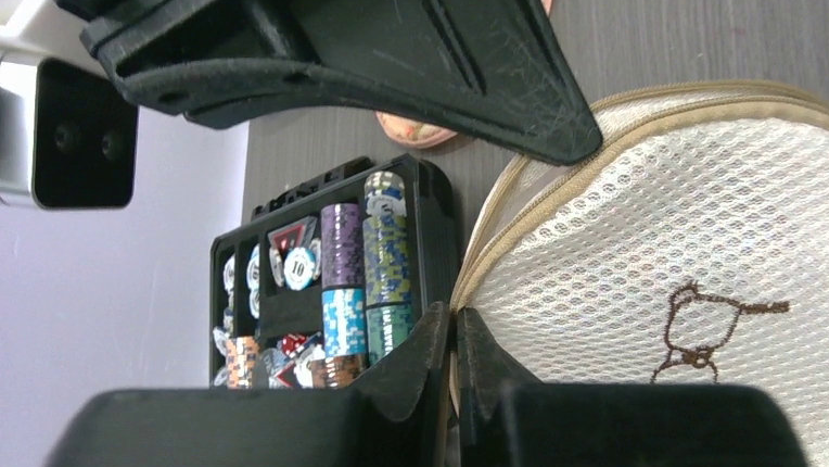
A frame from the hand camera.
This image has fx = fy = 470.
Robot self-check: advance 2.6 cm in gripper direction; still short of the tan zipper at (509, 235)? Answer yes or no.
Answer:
no
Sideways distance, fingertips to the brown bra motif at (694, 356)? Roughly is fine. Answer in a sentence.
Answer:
Measured left/right from the fingertips, the brown bra motif at (694, 356) sits 8 cm right.
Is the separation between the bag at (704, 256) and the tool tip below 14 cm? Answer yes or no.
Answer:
yes
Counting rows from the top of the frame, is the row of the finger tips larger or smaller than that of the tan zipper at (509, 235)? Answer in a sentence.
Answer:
The row number is larger for the finger tips.
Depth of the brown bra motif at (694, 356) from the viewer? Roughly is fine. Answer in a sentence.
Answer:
The estimated depth of the brown bra motif at (694, 356) from the camera is 15 cm.
